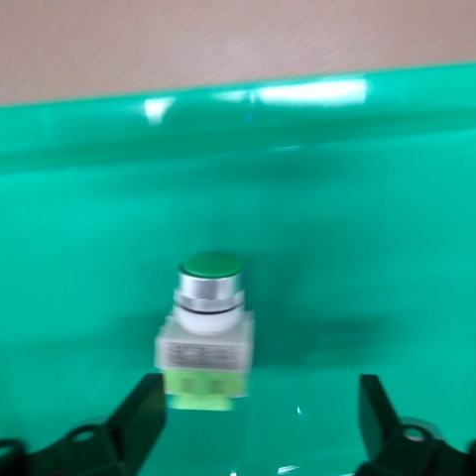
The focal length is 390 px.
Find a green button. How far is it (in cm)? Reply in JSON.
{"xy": [207, 265], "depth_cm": 16.7}
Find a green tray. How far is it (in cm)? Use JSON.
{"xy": [408, 213], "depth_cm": 17.5}
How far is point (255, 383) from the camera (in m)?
0.200
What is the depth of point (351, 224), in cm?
17.5
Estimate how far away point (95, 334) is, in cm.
18.5
